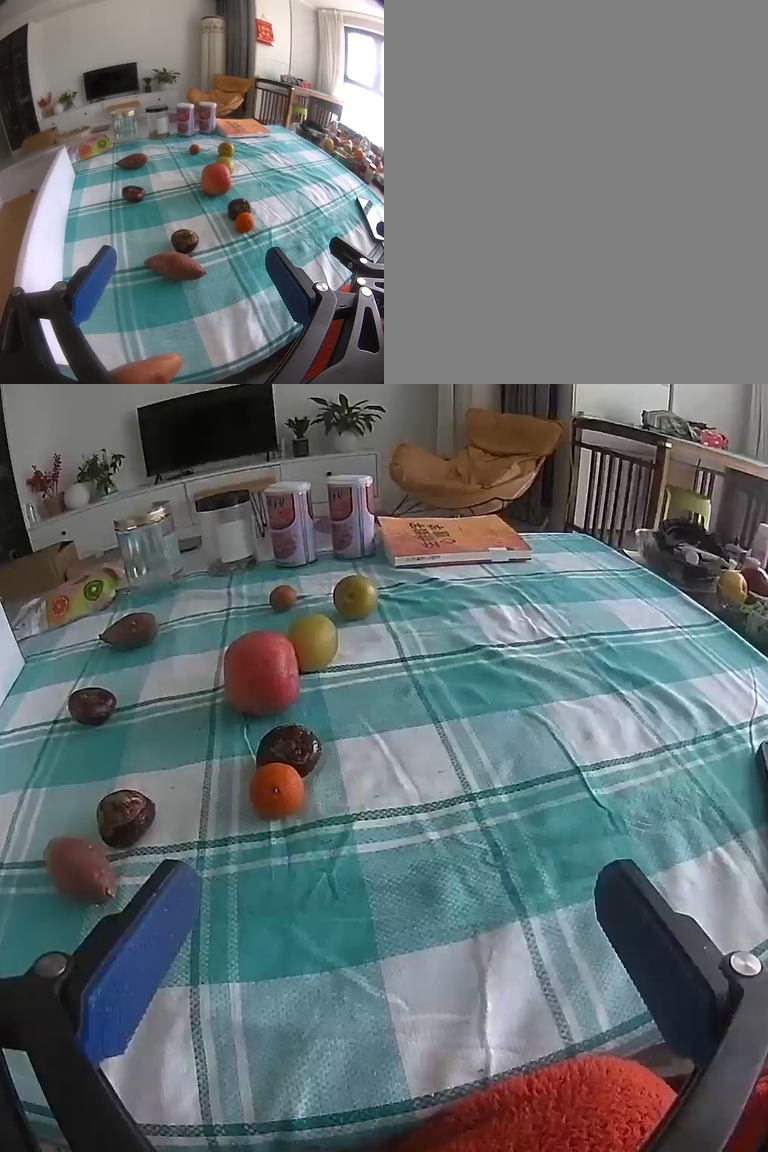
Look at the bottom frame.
From the lens, the orange at (276,789) is about 28.0 cm away.
In reality, the orange at (276,789) is 3.6 cm wide.
